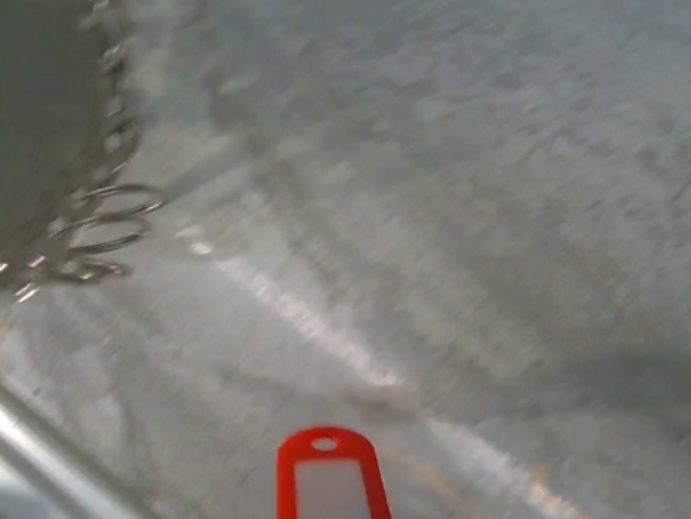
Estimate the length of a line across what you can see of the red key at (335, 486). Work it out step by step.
Actual size ≈ 2.2 cm
Edges: (277, 491), (383, 482)
Apparent size = √((383 − 277)² + (491 − 482)²) = 106 px
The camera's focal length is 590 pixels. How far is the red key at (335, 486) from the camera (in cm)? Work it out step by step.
Distance from the camera = focal length × actual size ÷ apparent size = 590 × 2.2 ÷ 106 = 12.2 cm
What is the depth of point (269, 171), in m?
0.141
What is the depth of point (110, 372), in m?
0.172
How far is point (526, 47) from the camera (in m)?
0.117
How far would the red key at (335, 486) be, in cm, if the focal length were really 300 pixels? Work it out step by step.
Distance from the camera = focal length × actual size ÷ apparent size = 300 × 2.2 ÷ 106 = 6.2 cm
